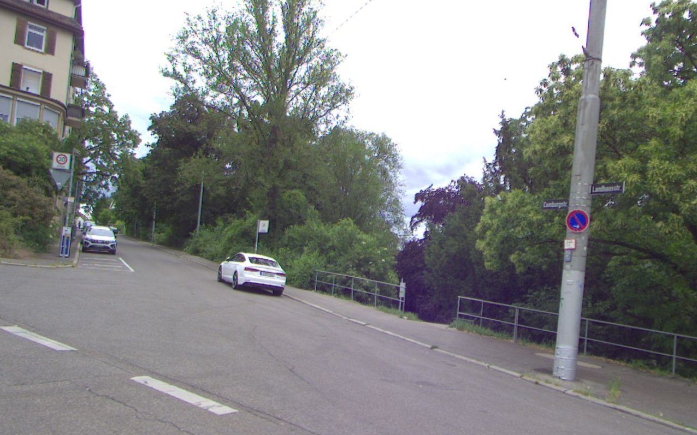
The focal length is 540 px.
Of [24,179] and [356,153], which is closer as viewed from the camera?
[24,179]

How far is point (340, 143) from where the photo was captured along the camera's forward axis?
4210cm

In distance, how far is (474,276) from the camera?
20.6 m

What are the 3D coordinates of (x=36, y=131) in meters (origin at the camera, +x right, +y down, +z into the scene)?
(-17.11, -4.46, 32.73)

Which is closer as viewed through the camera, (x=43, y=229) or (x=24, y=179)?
(x=24, y=179)

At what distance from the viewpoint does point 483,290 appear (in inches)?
805

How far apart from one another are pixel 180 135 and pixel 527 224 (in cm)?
5192

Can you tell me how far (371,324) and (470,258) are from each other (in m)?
6.78

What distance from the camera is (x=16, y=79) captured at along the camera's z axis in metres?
44.1

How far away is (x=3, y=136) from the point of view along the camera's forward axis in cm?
2677

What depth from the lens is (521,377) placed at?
9.63 m

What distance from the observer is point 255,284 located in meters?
20.0

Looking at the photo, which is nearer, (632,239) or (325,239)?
(632,239)

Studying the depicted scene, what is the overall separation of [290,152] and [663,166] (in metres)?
25.6

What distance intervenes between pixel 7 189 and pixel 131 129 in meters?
49.0

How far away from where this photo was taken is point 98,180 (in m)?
67.9

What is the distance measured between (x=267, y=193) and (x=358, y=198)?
640cm

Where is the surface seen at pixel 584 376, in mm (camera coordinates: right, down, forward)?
(4675, 3020, 10041)

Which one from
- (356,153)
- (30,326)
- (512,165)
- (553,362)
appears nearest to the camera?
(30,326)

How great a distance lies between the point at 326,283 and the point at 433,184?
94.4ft

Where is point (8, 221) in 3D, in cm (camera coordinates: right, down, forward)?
(-1186, 22, 2065)

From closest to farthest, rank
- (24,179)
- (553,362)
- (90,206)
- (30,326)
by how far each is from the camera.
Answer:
(30,326)
(553,362)
(24,179)
(90,206)

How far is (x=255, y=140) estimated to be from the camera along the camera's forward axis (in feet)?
108
